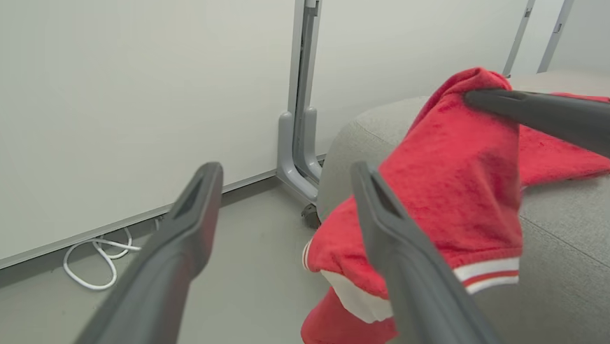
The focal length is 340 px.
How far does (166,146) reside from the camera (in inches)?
27.25

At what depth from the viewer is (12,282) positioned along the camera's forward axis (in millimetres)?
646

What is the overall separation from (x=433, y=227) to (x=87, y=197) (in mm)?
669

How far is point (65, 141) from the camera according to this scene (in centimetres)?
56.7

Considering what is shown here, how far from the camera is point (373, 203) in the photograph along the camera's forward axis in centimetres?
7.7

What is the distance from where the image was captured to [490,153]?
0.572ft

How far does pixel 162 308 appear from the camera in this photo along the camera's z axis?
0.217 ft

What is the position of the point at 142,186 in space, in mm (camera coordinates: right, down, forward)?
(-338, 29, 700)

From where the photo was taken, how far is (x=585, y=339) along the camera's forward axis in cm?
34.7

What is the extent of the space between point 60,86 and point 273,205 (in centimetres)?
55.0

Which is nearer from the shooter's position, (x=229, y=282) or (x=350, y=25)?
(x=229, y=282)

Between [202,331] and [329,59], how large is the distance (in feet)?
2.168

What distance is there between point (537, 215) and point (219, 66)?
58.7 centimetres

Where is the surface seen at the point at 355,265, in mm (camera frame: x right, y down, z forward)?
(25, 47, 176)

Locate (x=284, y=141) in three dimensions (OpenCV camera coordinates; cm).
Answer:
(-5.4, -8.1, 88.5)

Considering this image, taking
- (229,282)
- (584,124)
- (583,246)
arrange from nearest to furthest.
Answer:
1. (584,124)
2. (583,246)
3. (229,282)

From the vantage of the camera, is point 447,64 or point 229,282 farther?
point 447,64

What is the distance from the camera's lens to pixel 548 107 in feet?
0.537

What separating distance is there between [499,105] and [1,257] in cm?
79.4

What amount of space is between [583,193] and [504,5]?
110.6 cm

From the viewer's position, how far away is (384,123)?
582mm

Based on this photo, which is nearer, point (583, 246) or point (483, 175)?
point (483, 175)

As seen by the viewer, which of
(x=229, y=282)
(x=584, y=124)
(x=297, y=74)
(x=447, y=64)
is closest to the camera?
(x=584, y=124)
